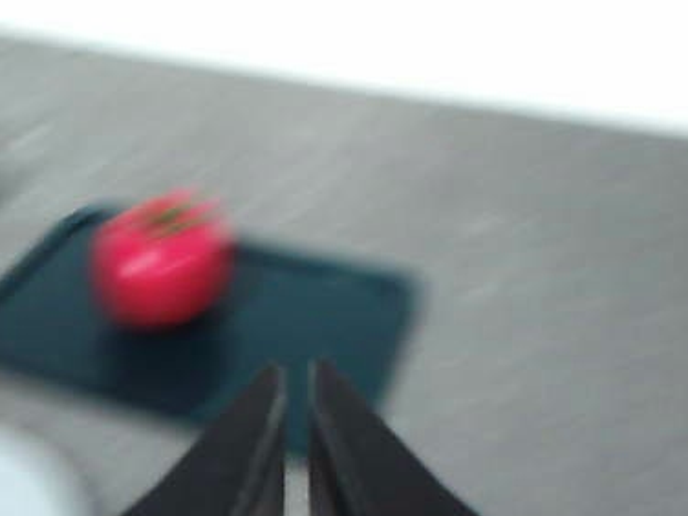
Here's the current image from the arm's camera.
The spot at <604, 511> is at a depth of 16.7 inches.
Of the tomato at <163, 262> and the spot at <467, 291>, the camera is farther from the spot at <467, 291>.
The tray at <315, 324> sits 20.2 inches from the camera.
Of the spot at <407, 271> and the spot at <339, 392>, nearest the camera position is the spot at <339, 392>.
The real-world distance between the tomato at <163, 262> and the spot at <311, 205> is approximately 7.3 inches.
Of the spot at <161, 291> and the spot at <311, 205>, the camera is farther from the spot at <311, 205>.
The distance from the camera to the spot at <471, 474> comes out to 17.2 inches.
